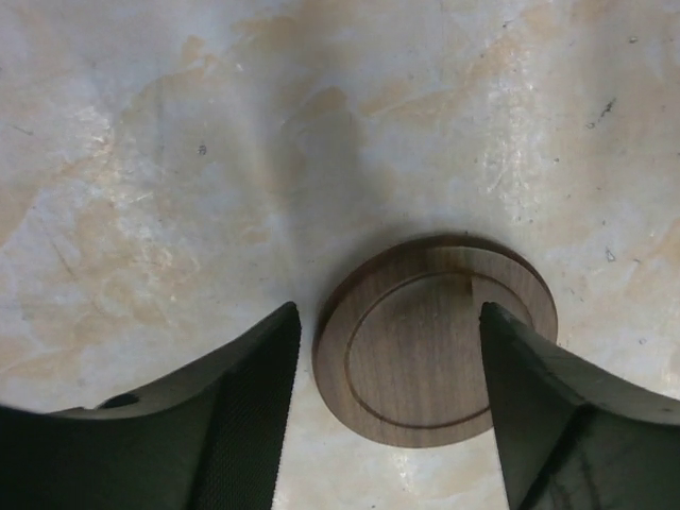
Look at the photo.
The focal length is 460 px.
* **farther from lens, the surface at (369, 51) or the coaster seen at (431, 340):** The coaster seen at (431, 340)
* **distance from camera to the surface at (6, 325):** 15.4 centimetres
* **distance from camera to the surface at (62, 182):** 13.6 centimetres
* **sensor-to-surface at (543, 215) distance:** 14.8 centimetres
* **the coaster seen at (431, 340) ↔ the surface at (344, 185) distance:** 6.4 centimetres
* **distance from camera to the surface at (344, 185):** 14.0 centimetres
